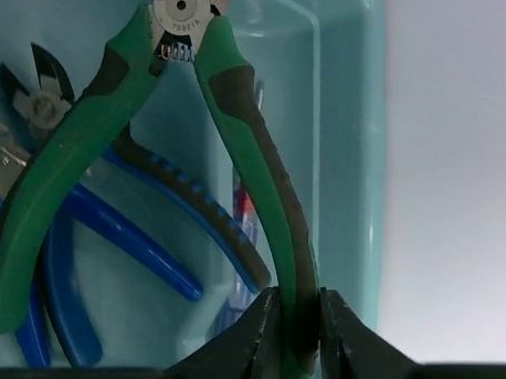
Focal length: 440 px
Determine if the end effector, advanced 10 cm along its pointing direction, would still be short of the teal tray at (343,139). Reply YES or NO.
YES

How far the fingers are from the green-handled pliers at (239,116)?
Roughly 6.4 cm

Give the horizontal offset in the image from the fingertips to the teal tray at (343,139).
Right 2.9 cm

